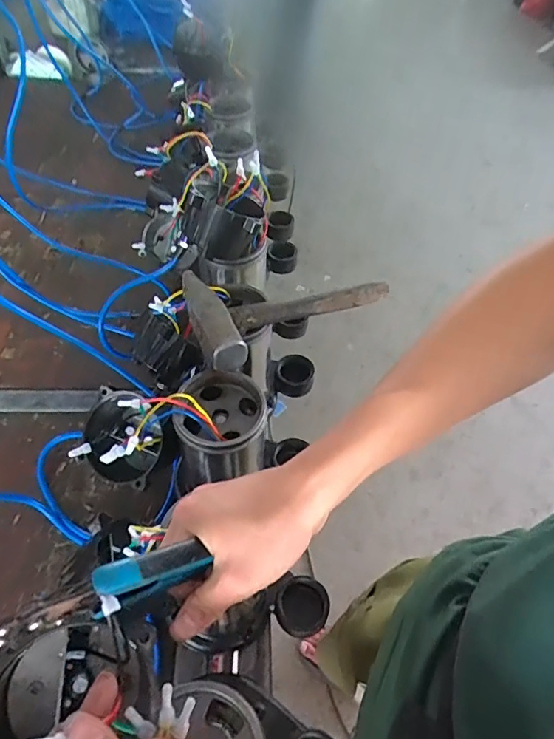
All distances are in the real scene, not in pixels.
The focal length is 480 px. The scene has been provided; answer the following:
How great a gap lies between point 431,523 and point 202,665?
1.032m

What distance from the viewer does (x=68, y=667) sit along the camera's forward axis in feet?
1.012

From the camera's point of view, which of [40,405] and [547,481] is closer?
[40,405]

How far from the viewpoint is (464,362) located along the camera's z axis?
1.080 ft

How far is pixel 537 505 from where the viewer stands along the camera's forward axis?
1.520 meters

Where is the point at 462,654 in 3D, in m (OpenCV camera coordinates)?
(0.115, 0.177, 0.300)

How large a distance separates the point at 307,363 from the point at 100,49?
1145mm

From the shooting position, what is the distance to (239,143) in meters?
0.819

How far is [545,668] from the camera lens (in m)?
0.257

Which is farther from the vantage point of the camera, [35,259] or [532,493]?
[532,493]

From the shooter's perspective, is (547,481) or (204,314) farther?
(547,481)

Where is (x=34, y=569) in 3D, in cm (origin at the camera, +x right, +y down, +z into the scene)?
(-27.7, 22.8, 55.2)

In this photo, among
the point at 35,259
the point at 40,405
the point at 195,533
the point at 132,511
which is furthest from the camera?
the point at 35,259

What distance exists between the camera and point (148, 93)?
4.773 ft

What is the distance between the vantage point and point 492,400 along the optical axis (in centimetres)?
33.1

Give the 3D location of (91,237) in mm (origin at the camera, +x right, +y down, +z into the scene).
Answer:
(-361, -256, 939)

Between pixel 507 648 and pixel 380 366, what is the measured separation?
1.644m

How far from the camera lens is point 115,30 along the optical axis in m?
1.584

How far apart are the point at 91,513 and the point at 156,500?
0.077m

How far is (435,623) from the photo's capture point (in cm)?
37.1

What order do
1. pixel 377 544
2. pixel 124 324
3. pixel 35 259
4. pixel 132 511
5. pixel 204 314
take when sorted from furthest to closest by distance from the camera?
pixel 377 544
pixel 35 259
pixel 124 324
pixel 132 511
pixel 204 314

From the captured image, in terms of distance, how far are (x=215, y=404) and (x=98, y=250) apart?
581 millimetres

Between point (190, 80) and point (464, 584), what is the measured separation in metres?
1.090
